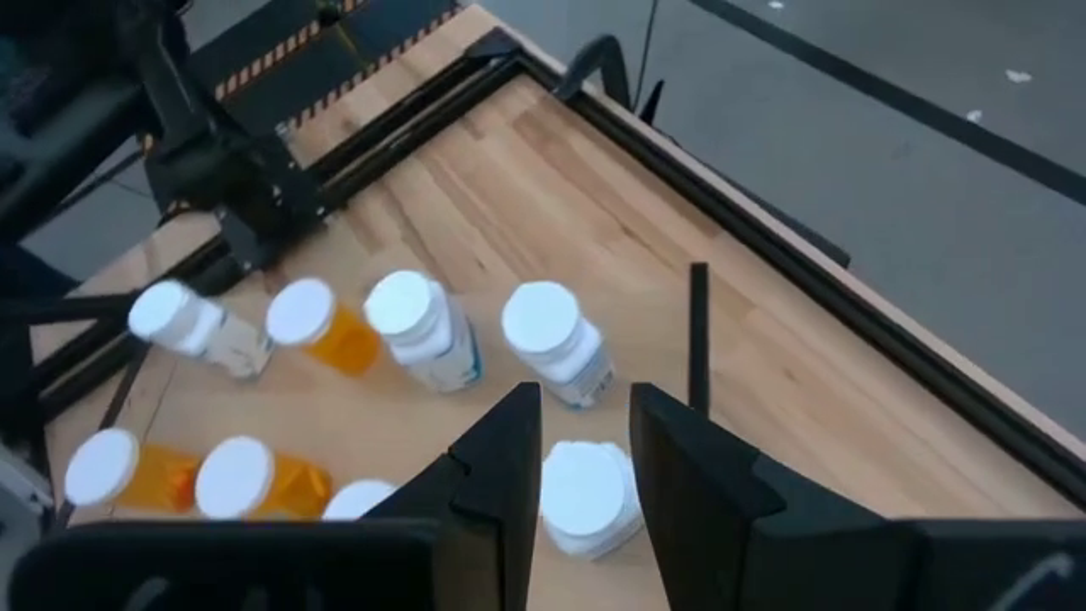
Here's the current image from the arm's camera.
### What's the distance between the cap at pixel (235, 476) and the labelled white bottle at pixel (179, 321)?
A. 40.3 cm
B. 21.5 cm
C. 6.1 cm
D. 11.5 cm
D.

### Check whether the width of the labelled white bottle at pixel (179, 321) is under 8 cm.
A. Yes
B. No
A.

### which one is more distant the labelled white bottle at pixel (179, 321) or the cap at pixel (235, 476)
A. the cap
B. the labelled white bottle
B.

